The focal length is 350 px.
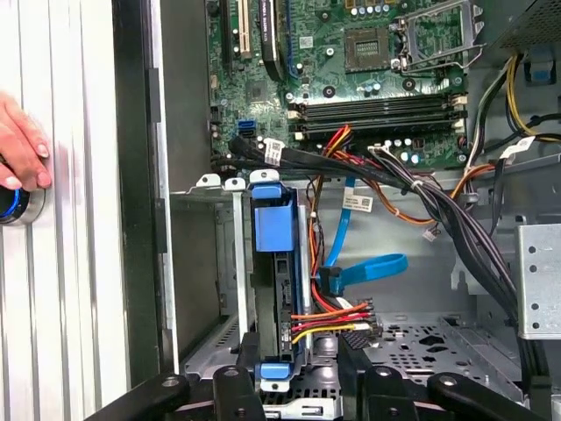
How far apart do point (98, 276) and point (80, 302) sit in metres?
0.038

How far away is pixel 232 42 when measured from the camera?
0.346 m

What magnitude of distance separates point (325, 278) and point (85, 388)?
329mm

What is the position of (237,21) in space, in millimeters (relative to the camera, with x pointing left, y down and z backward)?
(41, -191, -343)

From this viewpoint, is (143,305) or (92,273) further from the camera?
(92,273)

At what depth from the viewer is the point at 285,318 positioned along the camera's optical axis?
205 mm

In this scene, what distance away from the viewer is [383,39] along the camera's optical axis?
12.89 inches

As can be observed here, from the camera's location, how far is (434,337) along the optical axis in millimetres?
302

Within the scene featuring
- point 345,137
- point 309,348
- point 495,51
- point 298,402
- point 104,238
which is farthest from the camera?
point 104,238

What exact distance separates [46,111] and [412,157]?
1.330 ft

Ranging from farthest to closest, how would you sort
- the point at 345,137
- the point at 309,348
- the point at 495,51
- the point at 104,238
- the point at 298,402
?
the point at 104,238
the point at 495,51
the point at 345,137
the point at 309,348
the point at 298,402

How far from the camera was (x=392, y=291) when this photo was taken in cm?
34.7

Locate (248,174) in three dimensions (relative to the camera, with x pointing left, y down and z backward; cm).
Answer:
(2.9, -3.9, -34.2)

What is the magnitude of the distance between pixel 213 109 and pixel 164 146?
0.517ft

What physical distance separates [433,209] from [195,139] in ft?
0.659

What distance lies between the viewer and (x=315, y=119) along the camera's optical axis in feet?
1.085

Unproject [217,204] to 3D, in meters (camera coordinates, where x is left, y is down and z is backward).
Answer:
(0.063, -0.010, -0.363)

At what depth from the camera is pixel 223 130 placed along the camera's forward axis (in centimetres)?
35.1

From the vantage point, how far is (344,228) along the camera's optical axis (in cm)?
29.8

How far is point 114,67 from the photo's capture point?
19.9 cm

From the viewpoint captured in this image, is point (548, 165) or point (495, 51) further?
point (495, 51)

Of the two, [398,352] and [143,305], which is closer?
[143,305]

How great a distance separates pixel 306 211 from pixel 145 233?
0.311 ft
